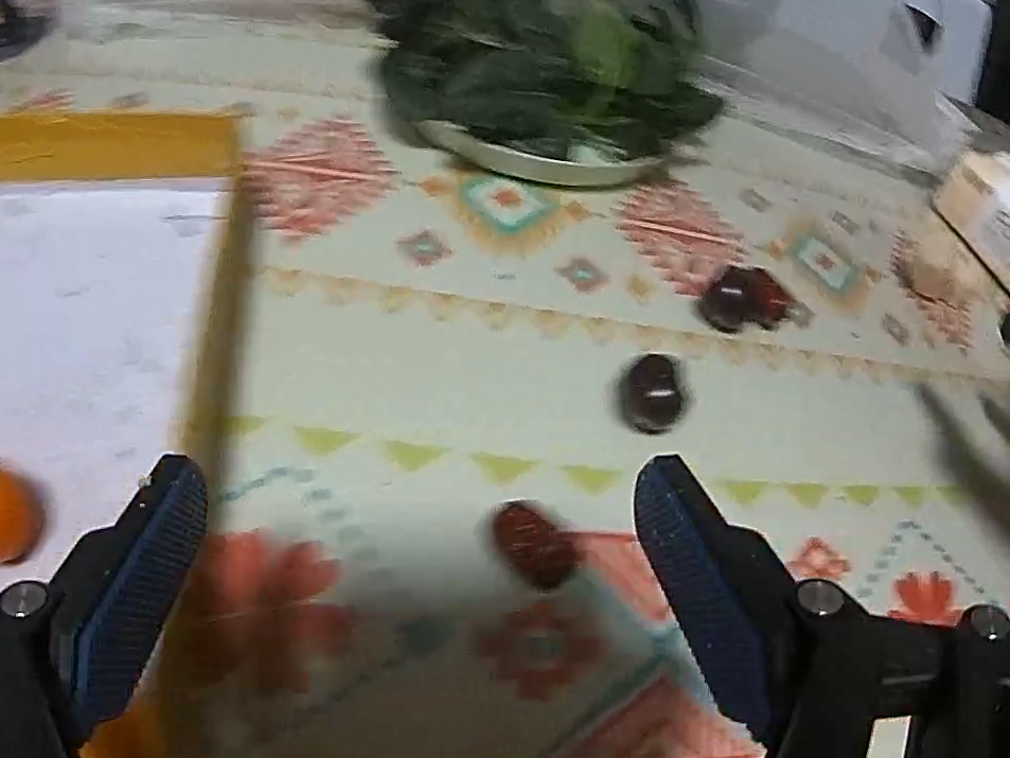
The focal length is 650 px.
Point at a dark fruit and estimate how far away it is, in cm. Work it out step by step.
Location: (649, 393)
Edges: (652, 353), (652, 433)
Span in the image = 433 − 353 = 80 px
Actual span ≈ 2.8 cm
Depth = focal length × actual span ÷ span in the image = 650 × 2.8 ÷ 80 = 22.7 cm
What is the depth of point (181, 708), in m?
0.144
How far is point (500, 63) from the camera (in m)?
0.294
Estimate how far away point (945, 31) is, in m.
0.746
